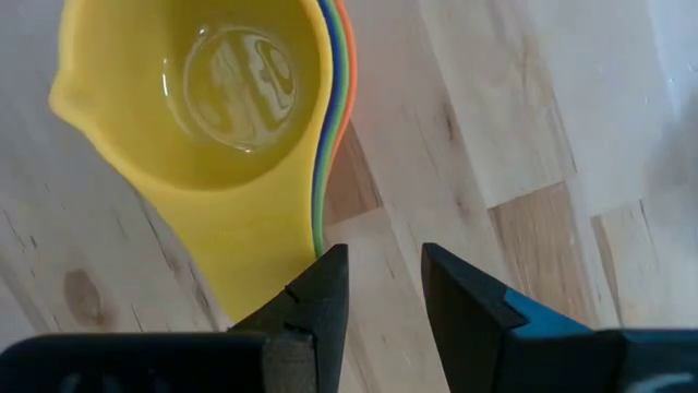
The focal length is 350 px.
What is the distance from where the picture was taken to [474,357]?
70mm

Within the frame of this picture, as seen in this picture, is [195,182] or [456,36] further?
[456,36]

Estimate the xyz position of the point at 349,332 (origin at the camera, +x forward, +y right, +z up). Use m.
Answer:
(0.176, -0.003, -0.066)

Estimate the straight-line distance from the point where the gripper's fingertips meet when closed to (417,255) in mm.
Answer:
63

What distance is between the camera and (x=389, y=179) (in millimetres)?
163

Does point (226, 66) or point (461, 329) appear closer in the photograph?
point (461, 329)

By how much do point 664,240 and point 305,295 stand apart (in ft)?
0.602

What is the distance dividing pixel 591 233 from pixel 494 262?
4.8 cm

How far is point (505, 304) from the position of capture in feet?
0.222

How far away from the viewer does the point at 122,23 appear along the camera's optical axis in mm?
105

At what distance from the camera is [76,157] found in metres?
0.162

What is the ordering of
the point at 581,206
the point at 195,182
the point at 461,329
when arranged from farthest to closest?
the point at 581,206 > the point at 195,182 > the point at 461,329

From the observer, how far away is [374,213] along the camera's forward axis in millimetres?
165

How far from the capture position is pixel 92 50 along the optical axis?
9.8 centimetres

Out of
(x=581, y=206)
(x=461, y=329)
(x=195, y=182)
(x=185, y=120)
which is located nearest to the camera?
(x=461, y=329)

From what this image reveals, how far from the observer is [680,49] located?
0.152 m

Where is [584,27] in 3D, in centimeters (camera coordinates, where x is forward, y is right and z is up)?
(15.1, 9.8, 7.4)

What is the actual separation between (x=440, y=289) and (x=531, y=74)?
0.383ft

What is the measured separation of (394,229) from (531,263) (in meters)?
0.068

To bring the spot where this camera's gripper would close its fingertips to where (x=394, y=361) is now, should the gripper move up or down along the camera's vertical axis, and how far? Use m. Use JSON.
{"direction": "down", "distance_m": 0.064}

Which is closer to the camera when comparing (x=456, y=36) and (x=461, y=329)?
(x=461, y=329)

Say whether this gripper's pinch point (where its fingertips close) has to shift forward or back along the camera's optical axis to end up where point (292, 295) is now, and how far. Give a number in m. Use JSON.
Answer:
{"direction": "back", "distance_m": 0.038}

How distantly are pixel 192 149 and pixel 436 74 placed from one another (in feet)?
0.344

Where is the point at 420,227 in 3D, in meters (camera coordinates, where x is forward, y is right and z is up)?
(0.166, 0.030, -0.014)

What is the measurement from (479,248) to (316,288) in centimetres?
11.5

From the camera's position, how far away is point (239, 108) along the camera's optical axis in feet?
0.484

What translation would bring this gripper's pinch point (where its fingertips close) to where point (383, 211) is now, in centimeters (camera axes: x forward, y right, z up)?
(5.6, 0.2, 1.3)
